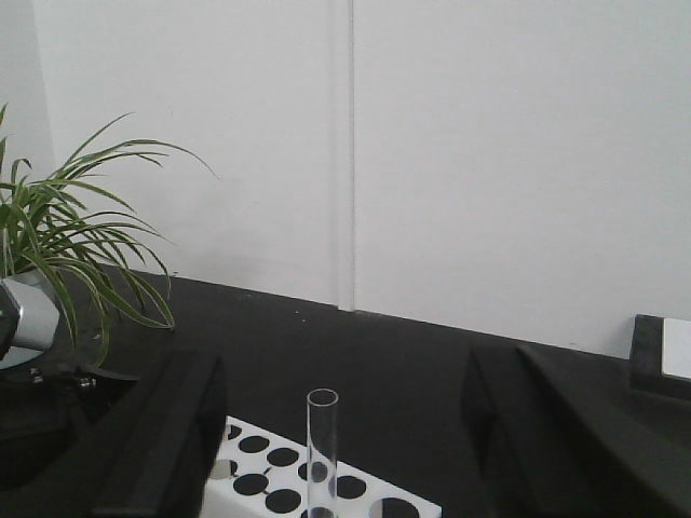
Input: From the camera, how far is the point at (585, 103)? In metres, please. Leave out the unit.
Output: 0.693
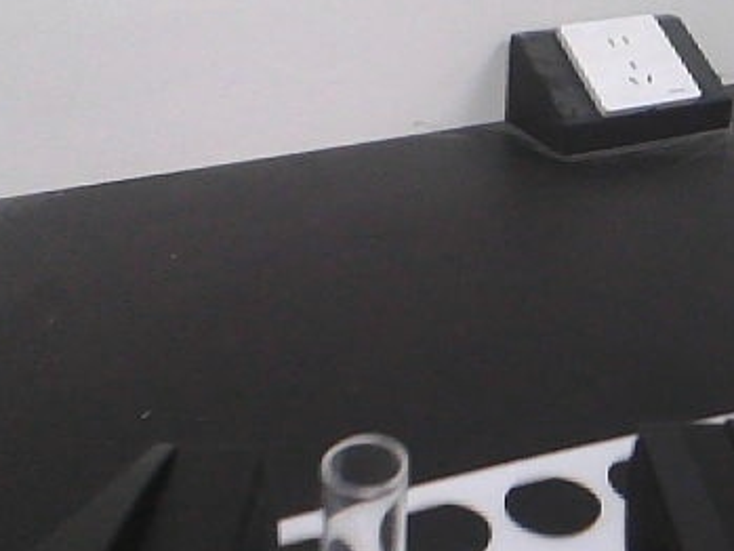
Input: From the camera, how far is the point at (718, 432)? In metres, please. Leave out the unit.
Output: 0.113
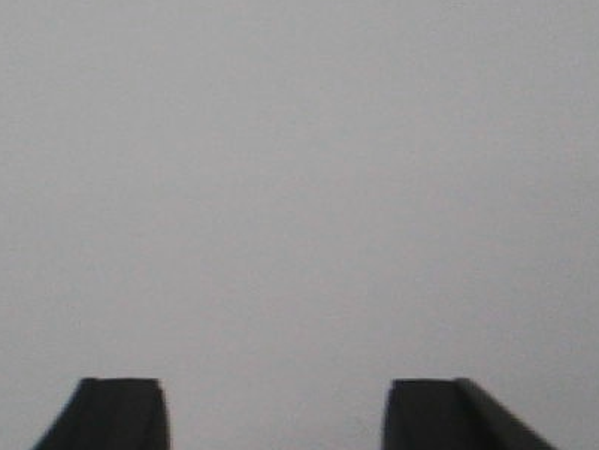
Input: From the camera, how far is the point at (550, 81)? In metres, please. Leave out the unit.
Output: 0.792
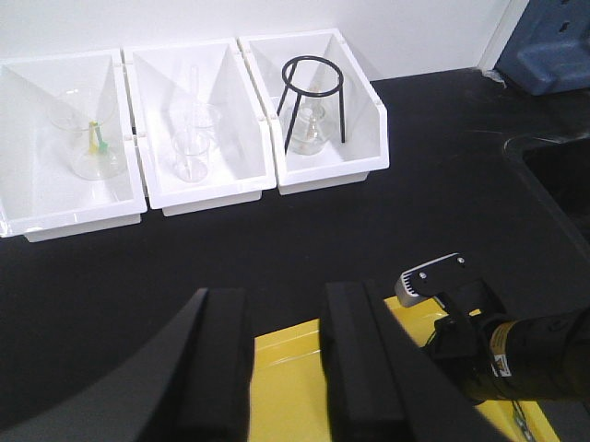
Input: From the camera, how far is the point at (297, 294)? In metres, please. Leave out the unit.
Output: 0.547
